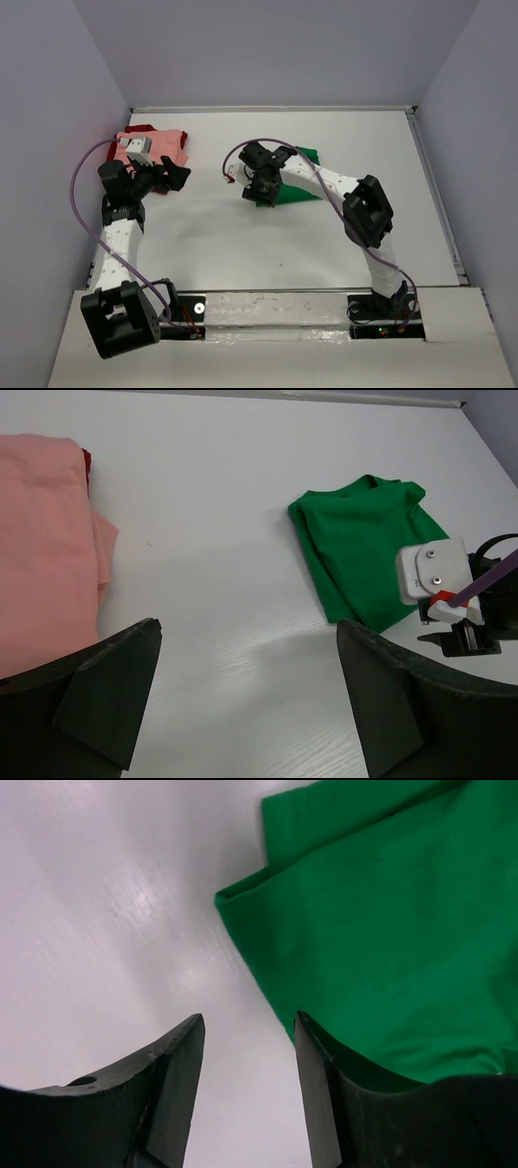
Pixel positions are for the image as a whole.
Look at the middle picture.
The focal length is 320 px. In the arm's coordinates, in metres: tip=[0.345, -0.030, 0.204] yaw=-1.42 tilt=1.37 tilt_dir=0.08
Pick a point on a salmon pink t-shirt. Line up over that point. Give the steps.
Salmon pink t-shirt: at (40, 535)
Where the gripper would land: (195, 689)
Gap right in the image ≈ -0.145 m
Gap up in the image ≈ 0.105 m
Image right, in the arm's axes = (cos(yaw), sin(yaw)) = (cos(-1.42), sin(-1.42)) = (0.150, -0.989)
Image up, in the arm's axes = (-sin(yaw), cos(yaw)) = (0.989, 0.150)
Move = gap right · image right + gap up · image up = -0.145 · (0.150, -0.989) + 0.105 · (0.989, 0.150) = (0.082, 0.159) m
Goal = tip + move = (0.345, -0.030) + (0.082, 0.159) = (0.427, 0.129) m
Length of the move = √(0.082² + 0.159²) = 0.179 m
Lined up already (within 0.02 m)? 0.179 ≥ 0.02, so no
